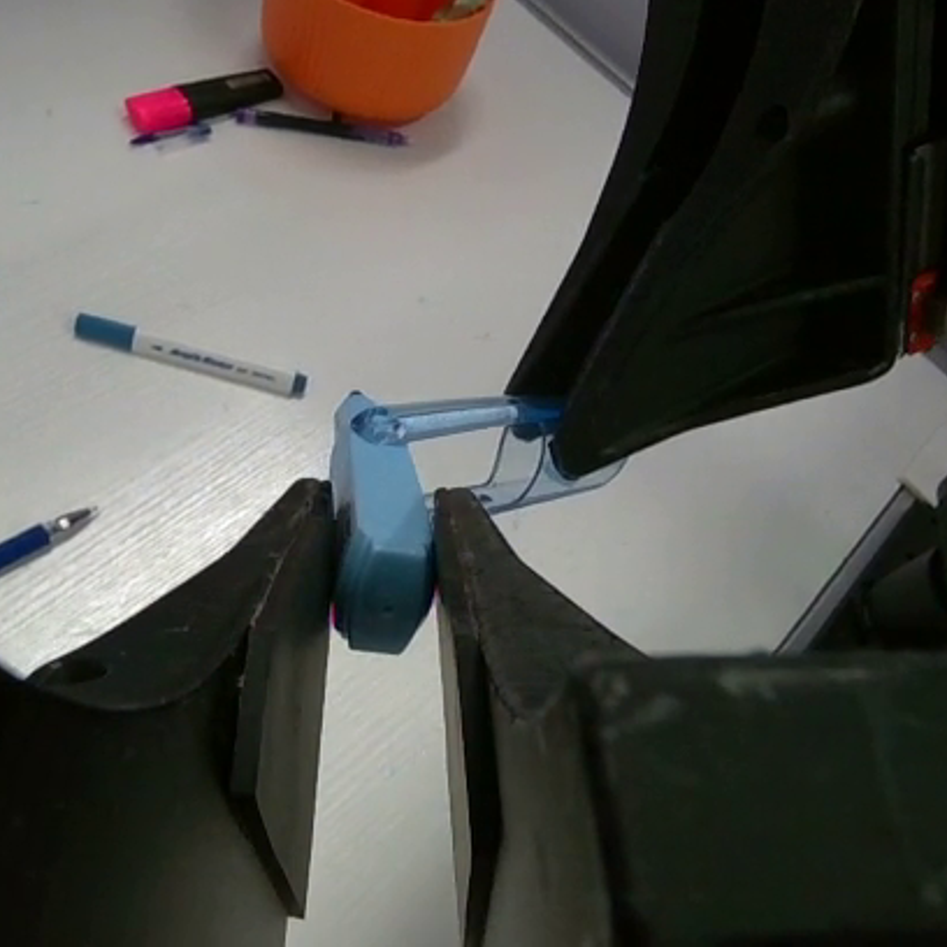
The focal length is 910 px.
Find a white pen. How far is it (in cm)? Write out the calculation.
Pixel: (124, 337)
Opposite edges: (74, 323), (304, 389)
Span in pixels = √((304 − 74)² + (389 − 323)²) = 239 px
Actual span ≈ 12.2 cm
Distance from the camera = focal length × actual span / span in pixels = 910 × 12.2 / 239 = 46.5 cm
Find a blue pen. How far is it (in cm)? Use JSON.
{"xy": [35, 539], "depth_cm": 39.9}
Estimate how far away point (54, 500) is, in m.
0.42
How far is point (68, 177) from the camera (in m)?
0.52
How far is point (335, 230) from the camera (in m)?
0.56
